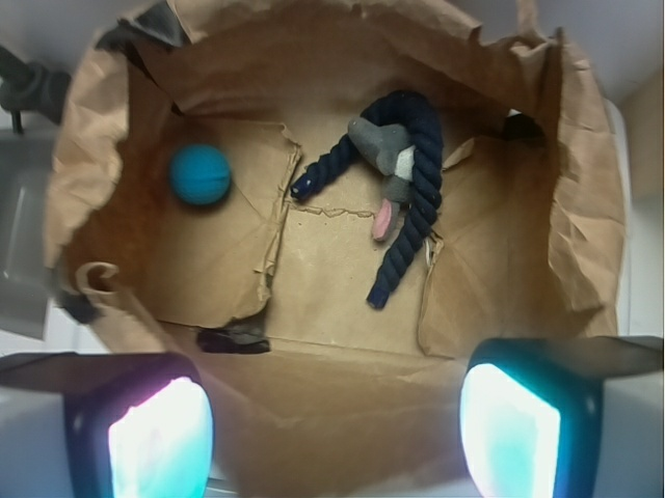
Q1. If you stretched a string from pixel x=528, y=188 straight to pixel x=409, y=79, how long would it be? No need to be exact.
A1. 11 cm.

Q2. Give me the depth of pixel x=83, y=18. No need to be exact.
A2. 23 cm.

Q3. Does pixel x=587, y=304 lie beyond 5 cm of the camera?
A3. Yes.

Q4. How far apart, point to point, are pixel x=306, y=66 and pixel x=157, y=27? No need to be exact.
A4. 10 cm.

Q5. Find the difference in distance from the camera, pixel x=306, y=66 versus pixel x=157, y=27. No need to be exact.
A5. 7 cm.

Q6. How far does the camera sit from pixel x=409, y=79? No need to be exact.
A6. 22 cm.

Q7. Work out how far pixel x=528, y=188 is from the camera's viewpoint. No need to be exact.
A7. 22 cm.

